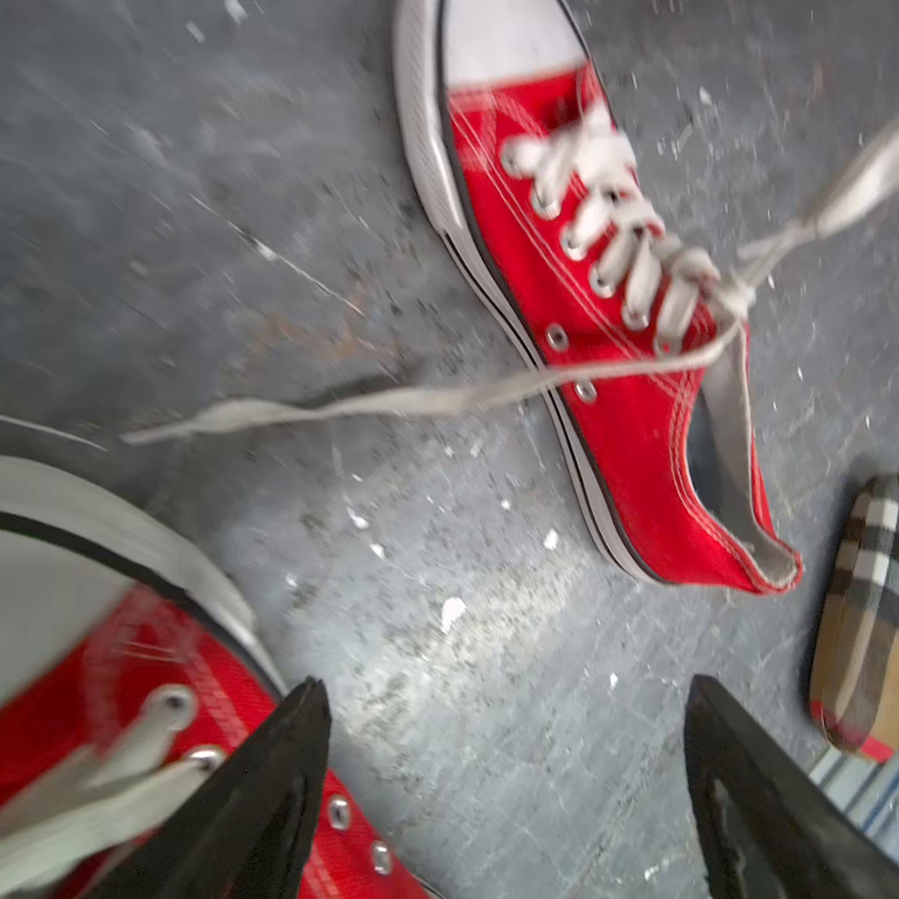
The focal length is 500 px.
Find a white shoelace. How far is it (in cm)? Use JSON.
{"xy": [106, 797], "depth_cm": 10.6}
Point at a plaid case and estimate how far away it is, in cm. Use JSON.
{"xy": [879, 610], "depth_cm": 28.7}
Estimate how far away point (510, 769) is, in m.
0.208
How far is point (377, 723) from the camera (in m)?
0.184
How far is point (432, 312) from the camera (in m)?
0.201
